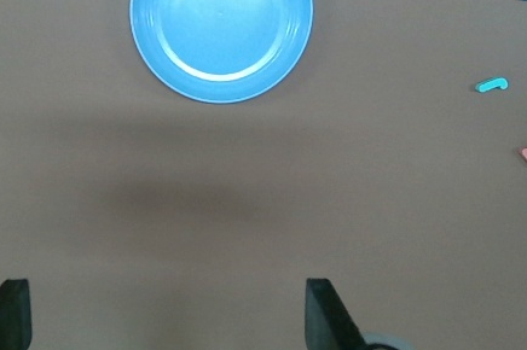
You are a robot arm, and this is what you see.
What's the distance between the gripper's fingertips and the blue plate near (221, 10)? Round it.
40 centimeters
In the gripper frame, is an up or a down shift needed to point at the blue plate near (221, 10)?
up
